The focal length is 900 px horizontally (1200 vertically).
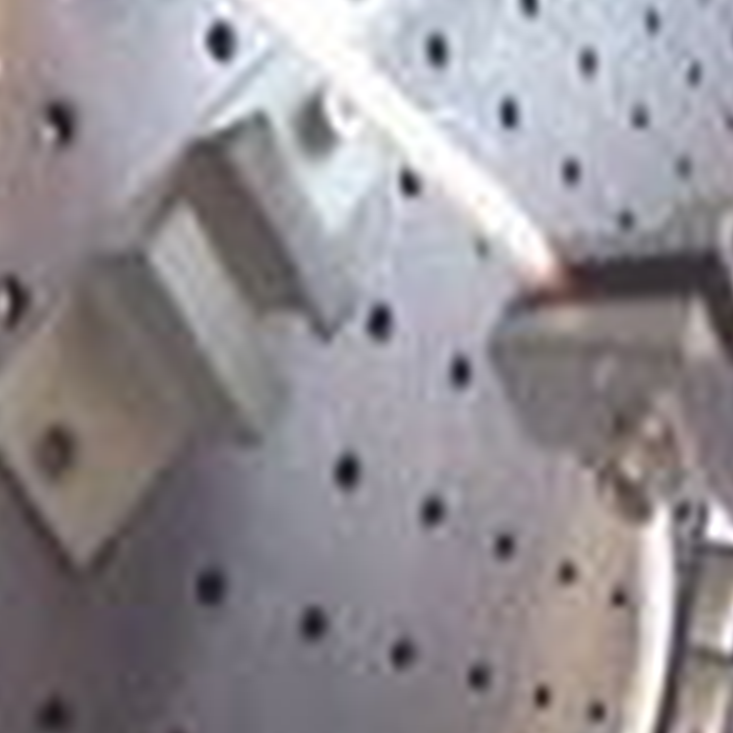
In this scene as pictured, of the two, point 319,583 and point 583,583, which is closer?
point 319,583

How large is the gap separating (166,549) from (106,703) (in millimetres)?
24

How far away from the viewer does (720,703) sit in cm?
26.4

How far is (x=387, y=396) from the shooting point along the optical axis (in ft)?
0.62

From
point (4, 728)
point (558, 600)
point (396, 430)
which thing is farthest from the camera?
point (558, 600)

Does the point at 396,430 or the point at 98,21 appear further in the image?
the point at 396,430

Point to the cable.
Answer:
[259, 4]

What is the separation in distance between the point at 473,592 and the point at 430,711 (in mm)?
23

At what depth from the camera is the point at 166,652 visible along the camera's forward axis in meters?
0.16

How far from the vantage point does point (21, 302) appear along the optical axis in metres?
0.15

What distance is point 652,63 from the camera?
0.803 ft

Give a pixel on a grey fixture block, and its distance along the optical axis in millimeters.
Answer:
(191, 311), 131 millimeters

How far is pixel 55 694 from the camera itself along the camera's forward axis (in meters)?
0.15

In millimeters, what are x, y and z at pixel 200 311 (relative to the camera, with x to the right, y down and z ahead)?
(-25, -6, 132)

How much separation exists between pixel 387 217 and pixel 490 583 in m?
0.07

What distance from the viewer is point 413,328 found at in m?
0.19

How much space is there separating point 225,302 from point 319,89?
0.165 ft

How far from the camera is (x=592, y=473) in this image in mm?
229

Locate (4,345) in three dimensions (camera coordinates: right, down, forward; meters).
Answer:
(-0.059, -0.002, 0.139)
